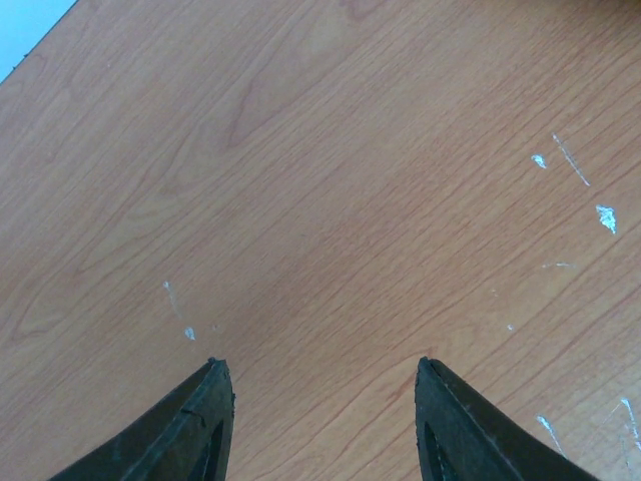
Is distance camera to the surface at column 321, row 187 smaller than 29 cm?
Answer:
yes
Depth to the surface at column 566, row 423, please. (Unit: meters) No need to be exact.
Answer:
About 0.16 m.
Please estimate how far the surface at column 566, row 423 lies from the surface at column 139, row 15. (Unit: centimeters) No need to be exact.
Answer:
They're about 37 cm apart.
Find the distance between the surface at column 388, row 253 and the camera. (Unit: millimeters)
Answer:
It's 200 mm away.
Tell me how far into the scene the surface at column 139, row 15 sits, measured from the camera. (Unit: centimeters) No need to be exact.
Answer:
Approximately 29 cm.
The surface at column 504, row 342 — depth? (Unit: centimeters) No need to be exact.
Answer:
About 18 cm from the camera.
